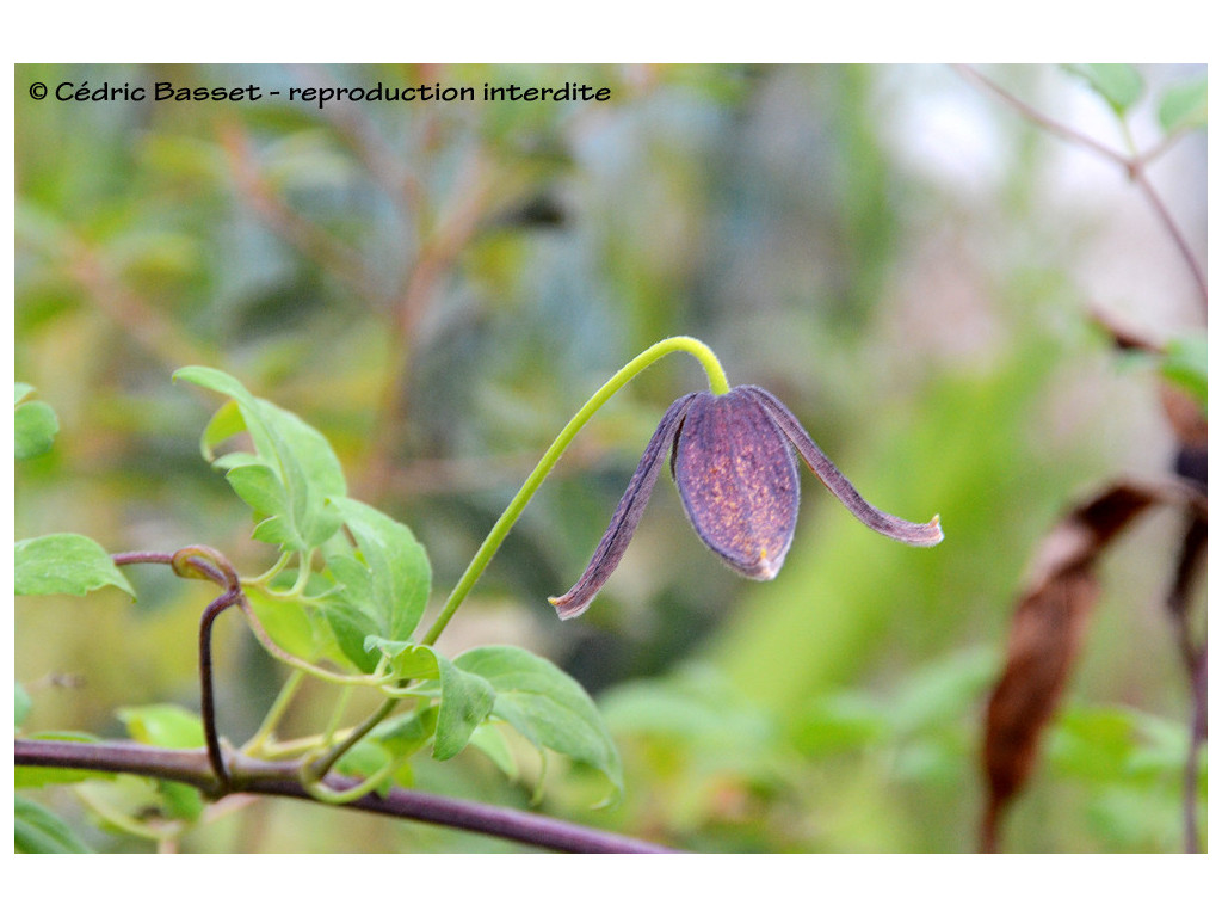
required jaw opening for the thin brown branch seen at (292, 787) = 0.3 cm.
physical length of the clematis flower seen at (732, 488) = 3.8 cm.
